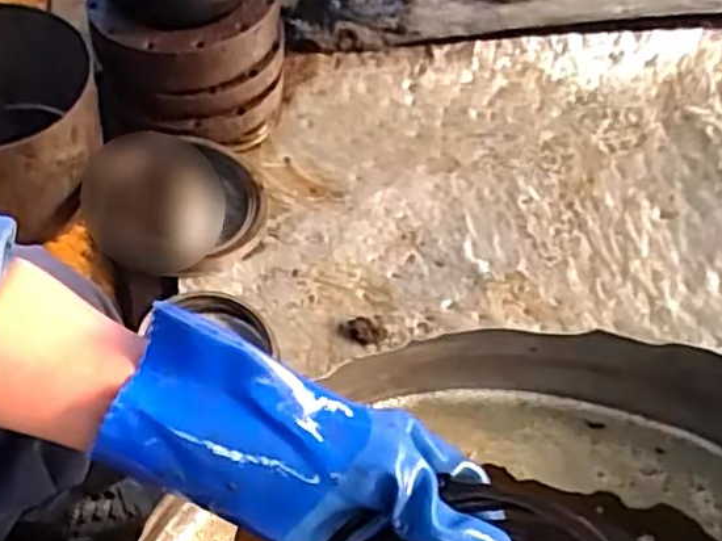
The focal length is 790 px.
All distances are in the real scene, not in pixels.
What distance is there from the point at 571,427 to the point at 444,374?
0.356ft

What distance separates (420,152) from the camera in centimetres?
114.0

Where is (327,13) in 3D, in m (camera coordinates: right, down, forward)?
(-0.063, -0.354, 1.211)

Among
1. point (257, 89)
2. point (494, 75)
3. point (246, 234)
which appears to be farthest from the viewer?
point (494, 75)

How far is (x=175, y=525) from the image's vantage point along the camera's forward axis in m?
0.487

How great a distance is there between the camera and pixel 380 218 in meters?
1.051

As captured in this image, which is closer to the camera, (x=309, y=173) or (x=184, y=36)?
(x=184, y=36)

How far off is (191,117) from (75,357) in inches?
28.46

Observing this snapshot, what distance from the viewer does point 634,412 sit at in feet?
1.963

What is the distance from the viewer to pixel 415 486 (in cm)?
36.7

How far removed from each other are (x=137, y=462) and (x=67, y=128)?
63.9 centimetres

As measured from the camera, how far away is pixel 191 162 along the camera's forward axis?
1.026m

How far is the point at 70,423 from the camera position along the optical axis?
1.159 feet

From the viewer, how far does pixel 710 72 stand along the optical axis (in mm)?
1303

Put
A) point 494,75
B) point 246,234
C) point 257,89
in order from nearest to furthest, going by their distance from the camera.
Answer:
point 246,234, point 257,89, point 494,75

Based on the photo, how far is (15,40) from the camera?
1.026 m

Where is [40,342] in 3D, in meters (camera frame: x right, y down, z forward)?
(-0.151, 0.033, 0.348)

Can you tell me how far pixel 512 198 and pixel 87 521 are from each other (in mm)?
698

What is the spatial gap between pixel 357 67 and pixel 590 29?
344 mm

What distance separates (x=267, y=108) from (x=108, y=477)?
0.582 metres

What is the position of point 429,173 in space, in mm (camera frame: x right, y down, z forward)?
(77, -119, 1124)
